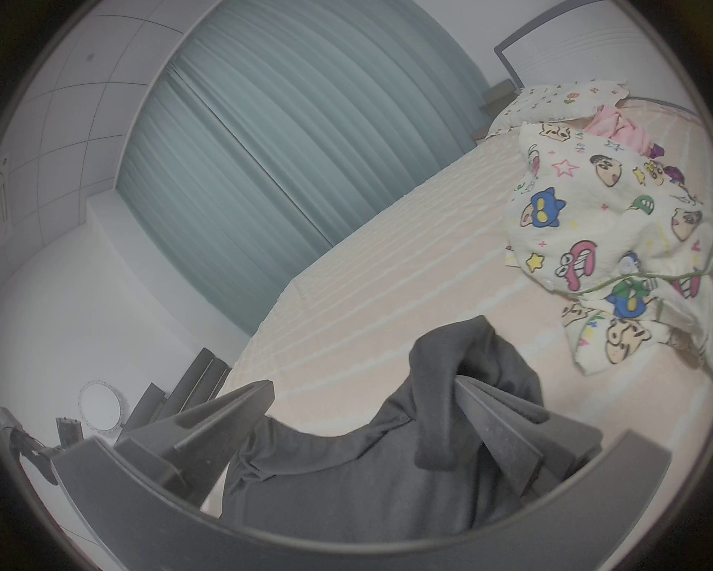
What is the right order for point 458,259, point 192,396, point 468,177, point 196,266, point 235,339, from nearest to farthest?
point 458,259 → point 468,177 → point 192,396 → point 196,266 → point 235,339

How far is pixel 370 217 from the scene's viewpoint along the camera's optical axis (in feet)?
4.54

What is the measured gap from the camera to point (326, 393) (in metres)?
0.28

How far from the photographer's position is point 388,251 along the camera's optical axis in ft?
1.75

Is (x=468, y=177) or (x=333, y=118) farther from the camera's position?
(x=333, y=118)

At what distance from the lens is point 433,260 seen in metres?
0.35

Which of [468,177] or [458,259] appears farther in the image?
[468,177]

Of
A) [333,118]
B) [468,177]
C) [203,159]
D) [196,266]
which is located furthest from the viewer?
[196,266]

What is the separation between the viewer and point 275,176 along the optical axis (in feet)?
4.11

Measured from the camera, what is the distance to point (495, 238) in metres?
0.27

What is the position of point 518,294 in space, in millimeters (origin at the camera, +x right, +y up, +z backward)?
(187, -10, -180)

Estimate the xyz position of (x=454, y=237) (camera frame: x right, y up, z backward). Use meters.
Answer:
(0.199, 0.098, -0.355)

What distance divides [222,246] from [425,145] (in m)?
1.90

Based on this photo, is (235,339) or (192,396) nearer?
(192,396)

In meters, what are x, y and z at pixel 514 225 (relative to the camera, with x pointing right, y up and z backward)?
(0.192, 0.073, -0.185)

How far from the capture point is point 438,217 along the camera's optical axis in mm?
474

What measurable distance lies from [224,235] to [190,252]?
55.8 centimetres

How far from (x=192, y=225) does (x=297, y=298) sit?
1613 mm

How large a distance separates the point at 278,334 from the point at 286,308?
216mm

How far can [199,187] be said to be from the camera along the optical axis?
128.9cm

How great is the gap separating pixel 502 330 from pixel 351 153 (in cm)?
138.0

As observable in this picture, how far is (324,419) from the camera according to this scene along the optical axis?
0.24 metres

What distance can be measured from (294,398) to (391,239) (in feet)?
1.65
